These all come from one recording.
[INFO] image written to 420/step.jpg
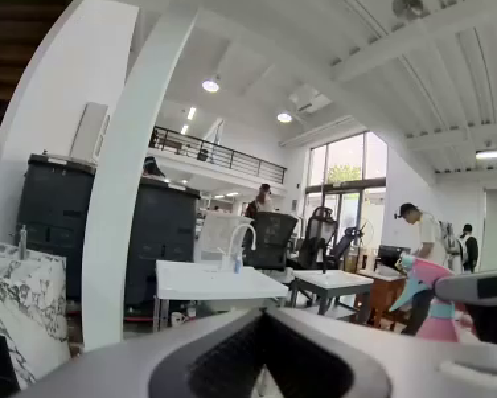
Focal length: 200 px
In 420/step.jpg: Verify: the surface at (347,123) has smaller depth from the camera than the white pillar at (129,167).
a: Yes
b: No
b
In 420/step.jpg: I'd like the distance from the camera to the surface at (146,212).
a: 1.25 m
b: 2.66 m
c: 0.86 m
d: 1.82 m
a
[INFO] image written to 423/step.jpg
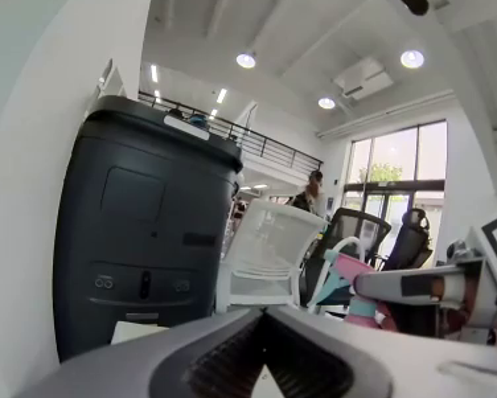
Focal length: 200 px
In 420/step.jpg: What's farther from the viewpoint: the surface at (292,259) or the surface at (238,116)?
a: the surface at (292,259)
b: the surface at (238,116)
b
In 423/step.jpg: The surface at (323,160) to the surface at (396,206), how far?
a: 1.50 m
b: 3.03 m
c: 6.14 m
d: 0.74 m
b
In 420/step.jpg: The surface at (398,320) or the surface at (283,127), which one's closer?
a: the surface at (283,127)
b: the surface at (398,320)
b
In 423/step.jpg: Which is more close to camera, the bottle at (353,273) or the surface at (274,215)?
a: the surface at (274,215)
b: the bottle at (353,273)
b
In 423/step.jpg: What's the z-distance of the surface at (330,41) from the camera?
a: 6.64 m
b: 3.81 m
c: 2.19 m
b
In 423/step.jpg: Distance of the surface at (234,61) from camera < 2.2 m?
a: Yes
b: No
b
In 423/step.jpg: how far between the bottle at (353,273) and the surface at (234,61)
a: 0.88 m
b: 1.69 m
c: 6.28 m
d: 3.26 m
c
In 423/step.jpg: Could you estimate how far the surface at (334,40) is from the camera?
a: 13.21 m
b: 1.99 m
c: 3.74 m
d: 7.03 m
c
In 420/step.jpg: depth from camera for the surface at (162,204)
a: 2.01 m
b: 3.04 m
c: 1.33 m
c
